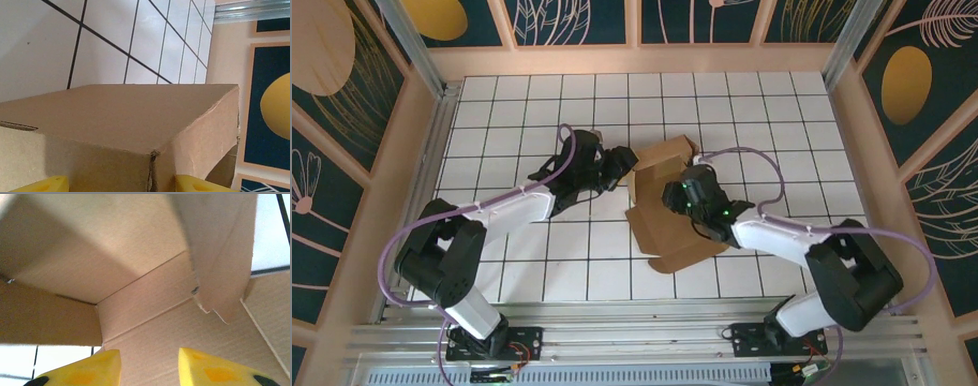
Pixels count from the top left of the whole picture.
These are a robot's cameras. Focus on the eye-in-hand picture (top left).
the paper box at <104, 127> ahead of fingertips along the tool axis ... 2.5 cm
